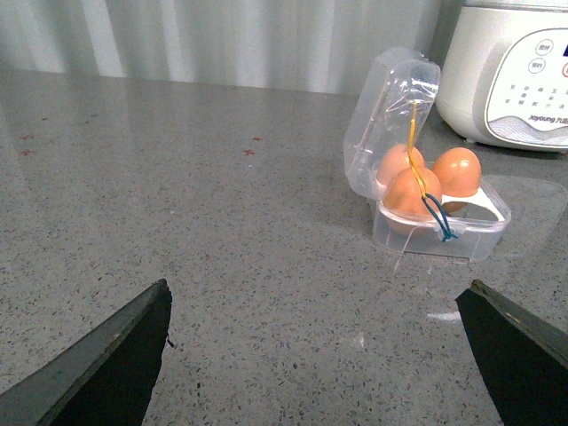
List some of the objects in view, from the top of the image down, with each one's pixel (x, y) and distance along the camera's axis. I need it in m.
- white rice cooker: [504, 79], 0.420 m
- clear plastic container: [400, 81], 0.218 m
- brown egg: [459, 172], 0.292 m
- brown egg: [403, 196], 0.262 m

